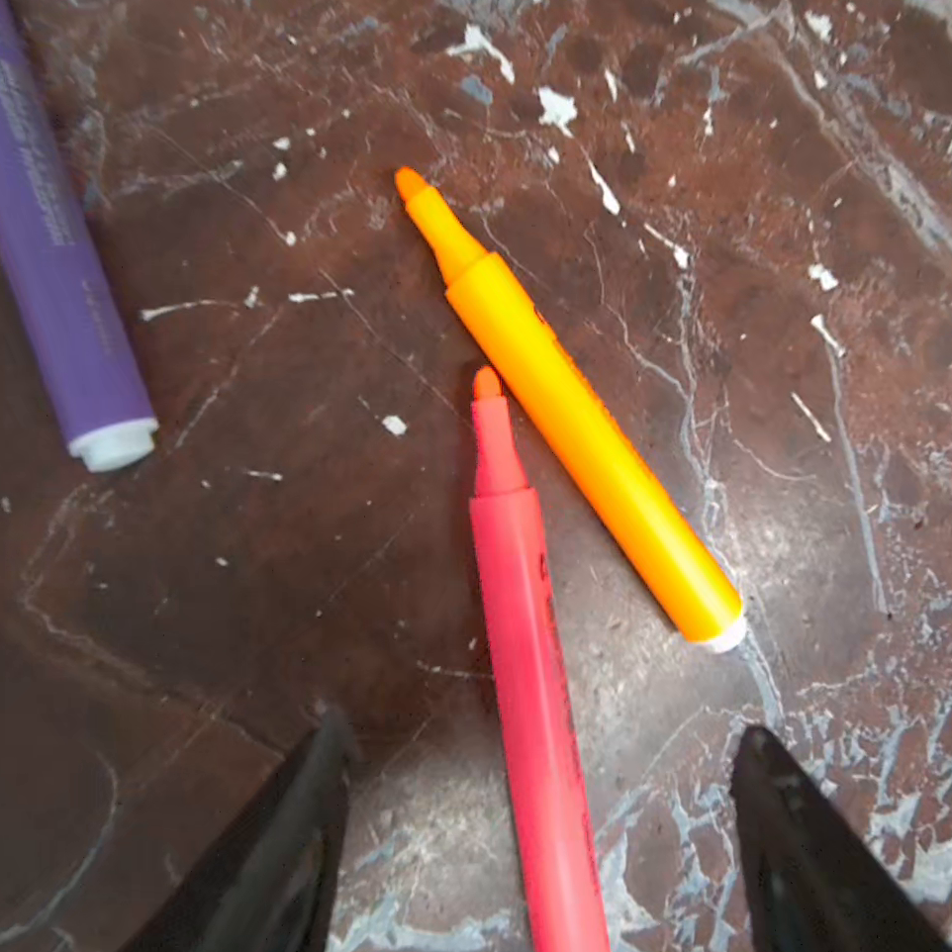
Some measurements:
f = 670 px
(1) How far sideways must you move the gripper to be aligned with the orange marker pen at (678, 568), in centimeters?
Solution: It comes to 3.1 cm right.
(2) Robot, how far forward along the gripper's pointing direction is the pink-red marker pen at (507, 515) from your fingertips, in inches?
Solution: Estimated 2.1 in.
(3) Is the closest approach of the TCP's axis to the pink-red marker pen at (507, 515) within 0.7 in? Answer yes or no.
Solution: Yes.
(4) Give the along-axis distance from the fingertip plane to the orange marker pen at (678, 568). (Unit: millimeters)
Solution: The orange marker pen at (678, 568) is 52 mm ahead.
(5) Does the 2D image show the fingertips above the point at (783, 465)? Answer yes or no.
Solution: No.
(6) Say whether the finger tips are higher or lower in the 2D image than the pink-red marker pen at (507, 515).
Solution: The finger tips are lower in the 2D image.
